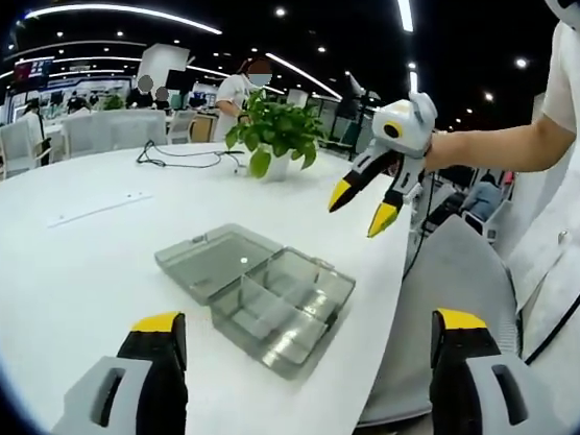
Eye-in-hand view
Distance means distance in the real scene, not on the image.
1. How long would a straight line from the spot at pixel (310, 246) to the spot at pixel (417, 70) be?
4536 millimeters
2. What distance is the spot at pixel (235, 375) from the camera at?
174 millimeters
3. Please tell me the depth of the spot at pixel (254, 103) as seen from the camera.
702 millimeters
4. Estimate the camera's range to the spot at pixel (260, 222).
480 millimeters
